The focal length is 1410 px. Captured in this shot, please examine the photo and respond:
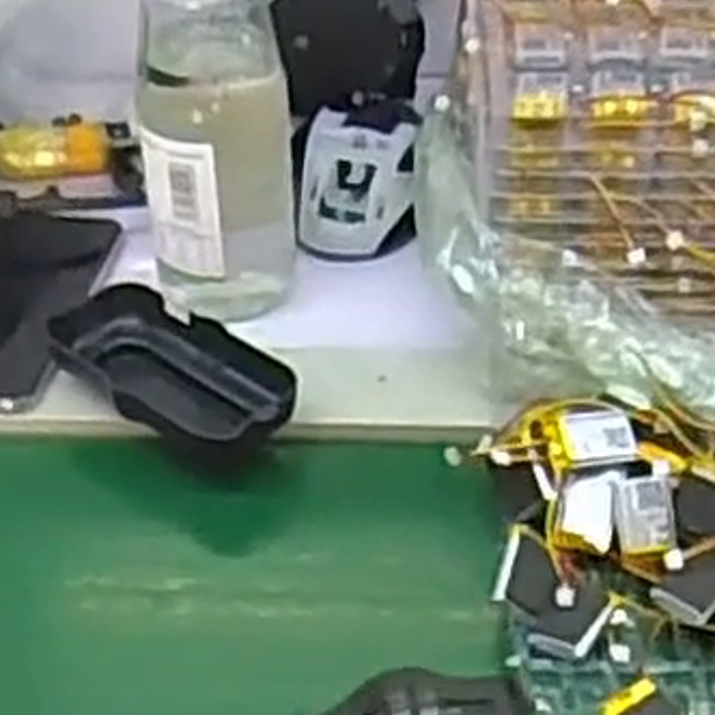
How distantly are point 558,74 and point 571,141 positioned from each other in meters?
0.032

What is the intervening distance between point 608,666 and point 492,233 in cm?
16.5

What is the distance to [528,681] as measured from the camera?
1.516ft

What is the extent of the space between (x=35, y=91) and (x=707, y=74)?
14.56 inches

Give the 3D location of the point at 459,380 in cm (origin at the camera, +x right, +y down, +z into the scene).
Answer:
(4.2, 1.0, 57.9)

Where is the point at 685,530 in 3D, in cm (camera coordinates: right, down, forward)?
(11.5, 6.1, 49.3)

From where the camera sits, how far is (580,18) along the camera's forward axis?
0.586 m

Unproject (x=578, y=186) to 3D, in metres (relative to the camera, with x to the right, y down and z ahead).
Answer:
(0.081, -0.063, 0.530)

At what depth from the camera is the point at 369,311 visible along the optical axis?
63.2cm

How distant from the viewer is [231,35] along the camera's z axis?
1.870ft

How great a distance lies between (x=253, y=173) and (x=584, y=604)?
9.48 inches

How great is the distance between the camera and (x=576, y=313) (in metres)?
0.525

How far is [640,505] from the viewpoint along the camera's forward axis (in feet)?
1.628

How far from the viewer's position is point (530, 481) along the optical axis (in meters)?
0.516

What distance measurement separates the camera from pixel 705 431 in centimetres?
50.8

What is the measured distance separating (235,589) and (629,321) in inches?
6.90

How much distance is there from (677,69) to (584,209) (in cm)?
6.6

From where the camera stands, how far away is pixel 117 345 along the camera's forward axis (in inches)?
23.19
